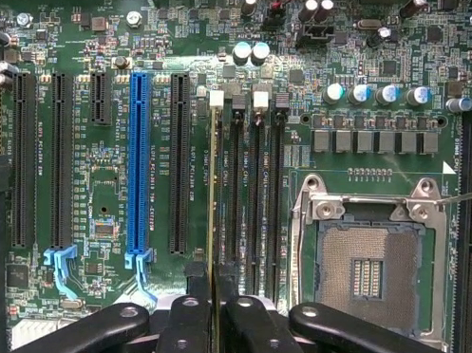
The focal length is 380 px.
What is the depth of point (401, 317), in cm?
18.6
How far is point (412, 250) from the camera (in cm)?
18.5
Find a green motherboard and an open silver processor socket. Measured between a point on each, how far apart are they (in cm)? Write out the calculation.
Green motherboard: at (348, 50), depth ≈ 18.7 cm
Open silver processor socket: at (365, 269), depth ≈ 18.7 cm
Difference in the image plane ≈ 11.0 cm
Depth difference = 18.7 - 18.7 = 0.0 cm
Total distance = √(difference in the image plane² + depth difference²) = √(11.0² + 0.0²) = 11.0 cm
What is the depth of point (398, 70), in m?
0.186
